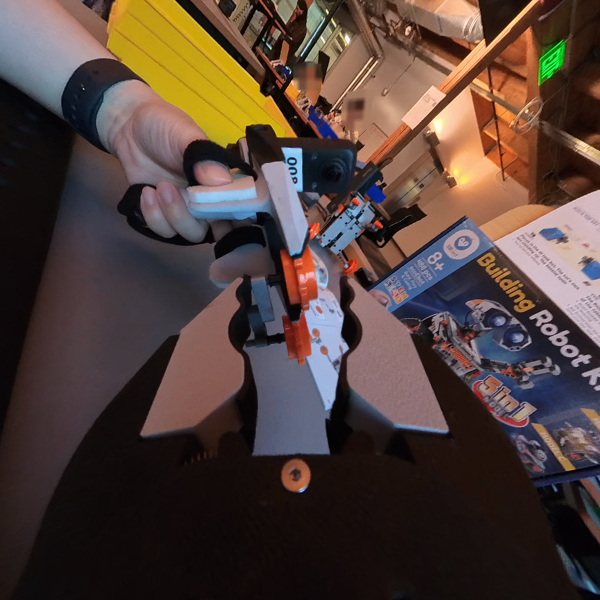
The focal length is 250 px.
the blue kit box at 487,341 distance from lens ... 33.0 cm
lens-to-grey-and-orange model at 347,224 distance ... 51.3 cm
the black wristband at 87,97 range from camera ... 18.1 cm
